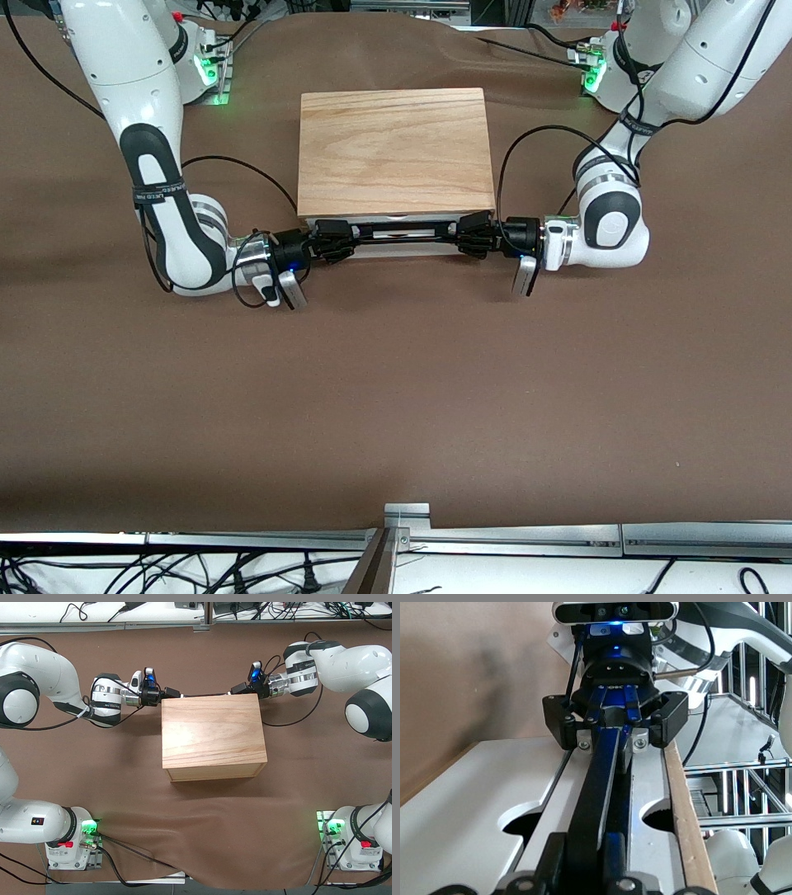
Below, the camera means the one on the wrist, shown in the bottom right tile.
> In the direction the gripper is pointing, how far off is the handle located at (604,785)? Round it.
It's 2 centimeters.
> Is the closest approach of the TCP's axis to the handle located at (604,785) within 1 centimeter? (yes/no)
no
